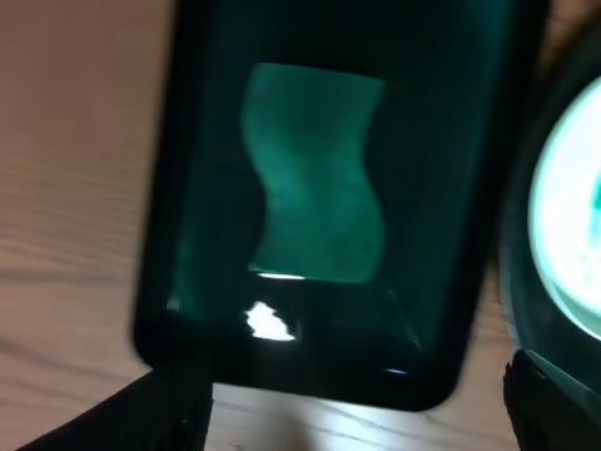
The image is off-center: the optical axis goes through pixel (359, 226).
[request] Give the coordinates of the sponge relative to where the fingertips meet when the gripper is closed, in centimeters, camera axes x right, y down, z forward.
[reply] [-2.7, -6.4, 15.1]
